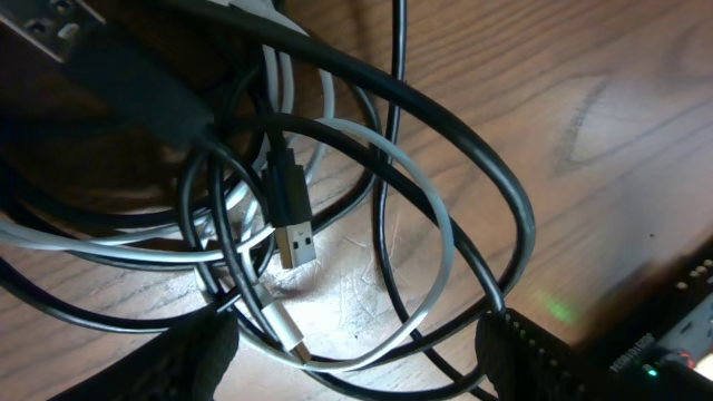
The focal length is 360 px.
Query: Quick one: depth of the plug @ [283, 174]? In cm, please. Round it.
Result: 10 centimeters
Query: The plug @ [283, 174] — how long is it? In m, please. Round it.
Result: 0.03 meters
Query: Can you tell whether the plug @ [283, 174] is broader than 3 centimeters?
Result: No
